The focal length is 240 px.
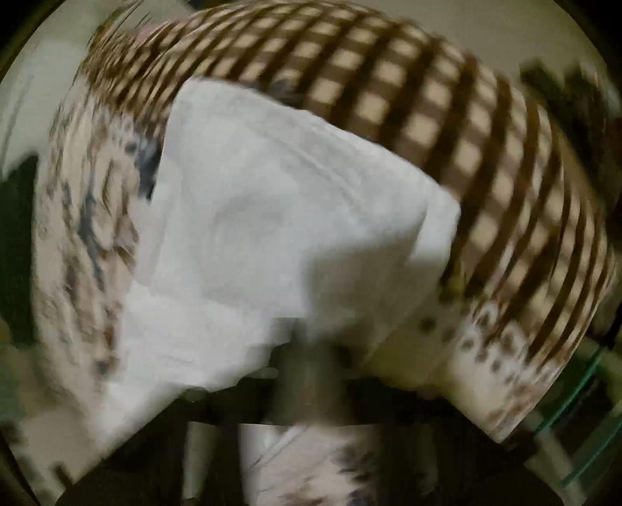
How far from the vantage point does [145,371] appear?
16.1 cm

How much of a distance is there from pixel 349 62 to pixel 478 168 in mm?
87

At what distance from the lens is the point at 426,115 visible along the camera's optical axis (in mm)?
91

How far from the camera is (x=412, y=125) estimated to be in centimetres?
9.4

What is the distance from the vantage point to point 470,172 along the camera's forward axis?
0.290 feet

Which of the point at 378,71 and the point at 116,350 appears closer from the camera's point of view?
the point at 378,71

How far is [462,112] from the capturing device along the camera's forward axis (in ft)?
0.280

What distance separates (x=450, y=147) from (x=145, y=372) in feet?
0.900

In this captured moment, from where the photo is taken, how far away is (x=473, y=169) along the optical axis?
3.46 inches

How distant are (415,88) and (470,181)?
0.056m

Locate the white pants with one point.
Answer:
[272, 218]

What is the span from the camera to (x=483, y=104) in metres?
0.081

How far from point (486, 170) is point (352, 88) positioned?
7.9 centimetres

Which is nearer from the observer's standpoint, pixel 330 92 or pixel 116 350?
pixel 330 92

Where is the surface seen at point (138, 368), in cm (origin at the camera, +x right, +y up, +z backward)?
(-15.9, -9.6, -16.3)

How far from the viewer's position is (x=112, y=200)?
15.0cm

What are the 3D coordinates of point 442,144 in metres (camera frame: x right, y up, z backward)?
(0.064, 0.057, -0.091)
